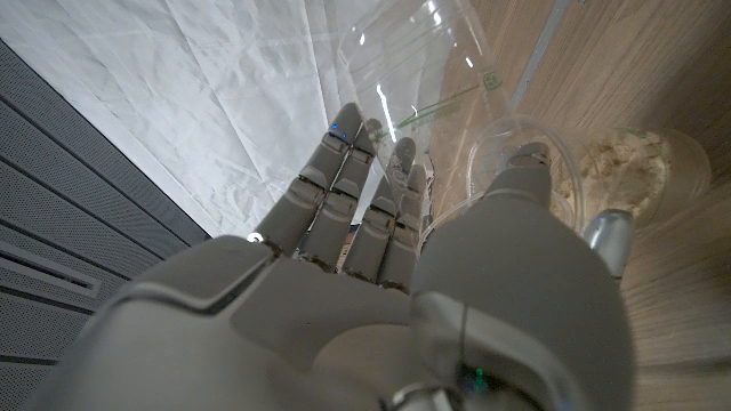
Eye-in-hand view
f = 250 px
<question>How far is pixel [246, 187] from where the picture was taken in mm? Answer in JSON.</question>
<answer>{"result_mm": 810}</answer>
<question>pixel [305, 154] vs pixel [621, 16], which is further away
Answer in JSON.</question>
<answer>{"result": "pixel [305, 154]"}</answer>
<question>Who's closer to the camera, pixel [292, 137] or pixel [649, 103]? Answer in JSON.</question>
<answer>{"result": "pixel [649, 103]"}</answer>
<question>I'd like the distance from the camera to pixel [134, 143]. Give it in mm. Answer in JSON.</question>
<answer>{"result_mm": 626}</answer>
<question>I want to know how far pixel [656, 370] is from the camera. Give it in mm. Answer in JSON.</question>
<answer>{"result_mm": 251}</answer>
